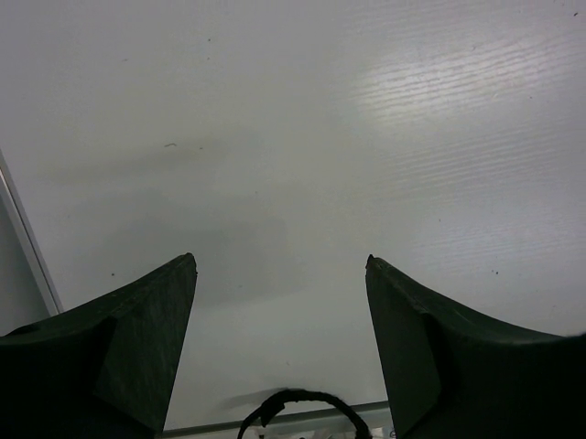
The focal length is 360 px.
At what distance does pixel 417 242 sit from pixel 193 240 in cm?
19.3

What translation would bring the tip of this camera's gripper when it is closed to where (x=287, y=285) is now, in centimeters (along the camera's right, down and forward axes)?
(-0.2, 4.0, 16.9)

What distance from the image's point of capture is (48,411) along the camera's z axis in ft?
0.207

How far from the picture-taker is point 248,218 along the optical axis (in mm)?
303

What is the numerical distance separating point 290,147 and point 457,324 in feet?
0.749

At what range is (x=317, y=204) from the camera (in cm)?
29.9

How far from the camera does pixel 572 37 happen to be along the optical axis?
0.857ft

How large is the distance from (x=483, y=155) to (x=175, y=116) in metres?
0.248

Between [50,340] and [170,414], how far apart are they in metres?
0.355

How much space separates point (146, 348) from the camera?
3.93 inches

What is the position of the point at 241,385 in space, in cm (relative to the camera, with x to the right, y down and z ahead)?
(-5.4, 16.1, 34.7)

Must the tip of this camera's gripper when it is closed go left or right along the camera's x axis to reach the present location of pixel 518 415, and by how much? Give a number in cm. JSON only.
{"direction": "right", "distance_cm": 4.1}

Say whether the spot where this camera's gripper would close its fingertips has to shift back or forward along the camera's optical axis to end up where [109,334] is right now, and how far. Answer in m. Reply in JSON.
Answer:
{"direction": "back", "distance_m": 0.069}

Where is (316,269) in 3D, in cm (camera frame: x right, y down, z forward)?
(1.7, 4.3, 31.4)

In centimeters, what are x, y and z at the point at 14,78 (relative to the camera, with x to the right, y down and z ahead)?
(-22.2, -11.2, 28.0)

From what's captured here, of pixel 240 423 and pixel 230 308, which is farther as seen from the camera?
pixel 240 423

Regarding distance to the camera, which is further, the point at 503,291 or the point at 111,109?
the point at 503,291

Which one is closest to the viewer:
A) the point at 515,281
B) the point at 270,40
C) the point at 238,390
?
the point at 270,40

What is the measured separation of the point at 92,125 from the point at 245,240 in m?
0.155

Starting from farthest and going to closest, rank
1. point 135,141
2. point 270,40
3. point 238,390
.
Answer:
point 238,390, point 135,141, point 270,40

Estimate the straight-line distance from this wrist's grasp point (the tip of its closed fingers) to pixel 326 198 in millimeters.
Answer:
155

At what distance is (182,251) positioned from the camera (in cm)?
31.4

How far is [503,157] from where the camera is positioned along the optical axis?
28.5cm

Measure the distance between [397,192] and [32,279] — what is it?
33.6 cm

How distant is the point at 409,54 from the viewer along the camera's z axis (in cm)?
26.7

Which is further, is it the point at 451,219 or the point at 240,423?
the point at 240,423

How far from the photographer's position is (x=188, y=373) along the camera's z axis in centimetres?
34.6
